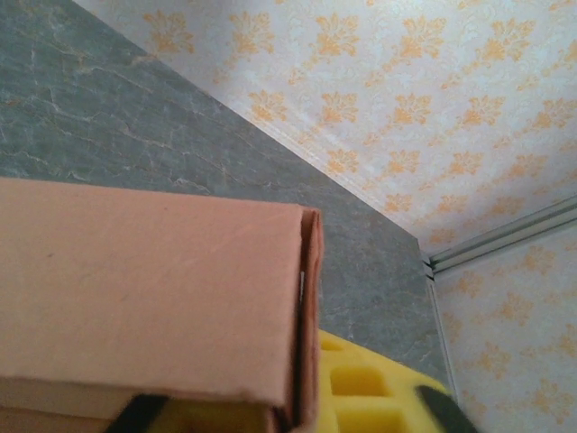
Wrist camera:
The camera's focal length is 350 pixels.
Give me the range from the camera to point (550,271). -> 57.9cm.
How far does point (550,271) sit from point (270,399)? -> 68.7cm.
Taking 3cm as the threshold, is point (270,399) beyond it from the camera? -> Yes.
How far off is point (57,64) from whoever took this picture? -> 32.0cm.
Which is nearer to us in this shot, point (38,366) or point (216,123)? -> Point (38,366).
